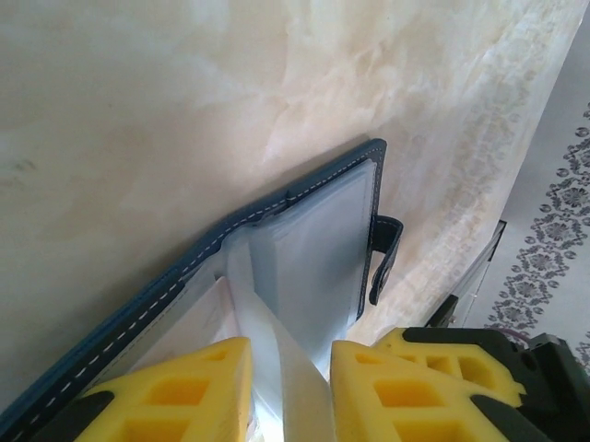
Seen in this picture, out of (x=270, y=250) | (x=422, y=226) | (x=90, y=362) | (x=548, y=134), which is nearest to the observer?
(x=90, y=362)

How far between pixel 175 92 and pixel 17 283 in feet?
0.157

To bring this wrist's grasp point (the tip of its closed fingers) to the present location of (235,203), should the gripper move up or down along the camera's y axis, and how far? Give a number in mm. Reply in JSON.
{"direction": "up", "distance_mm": 40}

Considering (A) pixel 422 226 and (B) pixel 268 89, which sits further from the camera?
(A) pixel 422 226

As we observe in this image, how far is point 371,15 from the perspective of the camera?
114 mm

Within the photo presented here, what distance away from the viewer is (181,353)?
0.101 metres

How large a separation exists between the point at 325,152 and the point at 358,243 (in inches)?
1.82

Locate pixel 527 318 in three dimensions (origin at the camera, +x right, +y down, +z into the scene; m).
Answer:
(0.420, 0.165, 0.630)

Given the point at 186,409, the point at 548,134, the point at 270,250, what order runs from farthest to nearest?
the point at 548,134 > the point at 270,250 > the point at 186,409

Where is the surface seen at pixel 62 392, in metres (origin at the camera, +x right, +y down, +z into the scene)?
(-0.047, 0.035, 0.074)

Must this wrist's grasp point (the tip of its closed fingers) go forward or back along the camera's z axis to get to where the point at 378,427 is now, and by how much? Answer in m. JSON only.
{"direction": "back", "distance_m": 0.040}

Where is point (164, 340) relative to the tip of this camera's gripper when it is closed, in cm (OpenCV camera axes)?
(-3.3, -0.4, 0.0)

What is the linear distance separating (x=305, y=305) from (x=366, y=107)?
0.077m

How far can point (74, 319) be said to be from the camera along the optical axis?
3.10 inches

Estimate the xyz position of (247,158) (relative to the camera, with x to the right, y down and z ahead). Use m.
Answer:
(-0.011, -0.018, 0.099)

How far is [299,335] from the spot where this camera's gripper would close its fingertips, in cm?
4.8

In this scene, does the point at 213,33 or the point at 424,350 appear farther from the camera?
the point at 424,350

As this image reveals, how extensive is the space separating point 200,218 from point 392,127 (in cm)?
9.9

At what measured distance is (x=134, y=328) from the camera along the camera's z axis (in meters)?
0.085

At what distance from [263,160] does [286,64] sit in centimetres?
2.6

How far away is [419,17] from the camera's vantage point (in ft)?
0.448

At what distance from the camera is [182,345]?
10.0cm

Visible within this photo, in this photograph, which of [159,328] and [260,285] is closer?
[159,328]

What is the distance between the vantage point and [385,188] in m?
0.177

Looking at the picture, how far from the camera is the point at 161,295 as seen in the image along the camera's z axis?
0.089 metres

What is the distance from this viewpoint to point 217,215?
0.099m
